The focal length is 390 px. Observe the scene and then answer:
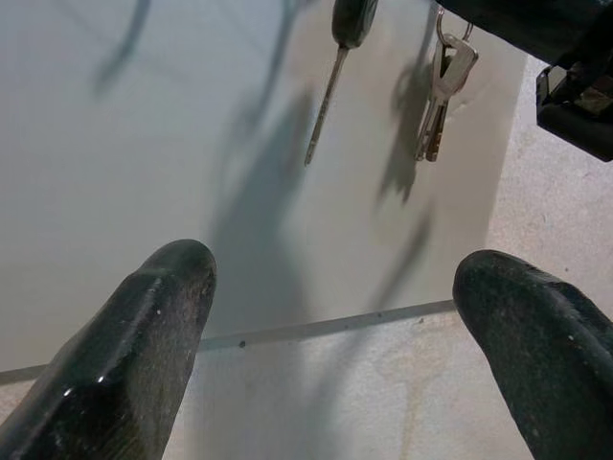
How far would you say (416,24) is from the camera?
18.7cm

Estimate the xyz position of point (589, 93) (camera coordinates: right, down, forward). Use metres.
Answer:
(0.083, -0.041, 0.116)

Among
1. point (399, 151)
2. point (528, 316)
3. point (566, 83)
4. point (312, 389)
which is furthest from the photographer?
point (312, 389)

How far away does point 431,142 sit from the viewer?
0.663ft

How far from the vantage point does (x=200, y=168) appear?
16.9cm

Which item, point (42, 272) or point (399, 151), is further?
point (399, 151)

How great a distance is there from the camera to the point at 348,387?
0.247 m

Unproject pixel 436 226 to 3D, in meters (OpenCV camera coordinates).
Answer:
(0.074, -0.002, 0.231)

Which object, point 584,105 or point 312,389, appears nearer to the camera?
point 584,105

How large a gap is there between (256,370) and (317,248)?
0.077 metres

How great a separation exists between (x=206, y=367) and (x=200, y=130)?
4.76 inches

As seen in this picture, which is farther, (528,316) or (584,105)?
(584,105)

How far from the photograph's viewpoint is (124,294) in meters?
0.070

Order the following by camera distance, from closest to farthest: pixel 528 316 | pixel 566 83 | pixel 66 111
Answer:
pixel 528 316 < pixel 566 83 < pixel 66 111

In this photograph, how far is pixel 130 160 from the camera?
0.157 meters

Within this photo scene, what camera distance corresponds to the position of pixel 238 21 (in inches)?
6.22

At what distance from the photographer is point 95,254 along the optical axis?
0.533 ft

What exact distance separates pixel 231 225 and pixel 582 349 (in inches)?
5.76

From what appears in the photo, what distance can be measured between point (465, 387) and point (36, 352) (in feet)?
0.908

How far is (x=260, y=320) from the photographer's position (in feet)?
0.672

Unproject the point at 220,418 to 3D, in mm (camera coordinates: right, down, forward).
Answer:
(-51, 106, 216)

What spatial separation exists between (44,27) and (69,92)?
2.2 centimetres
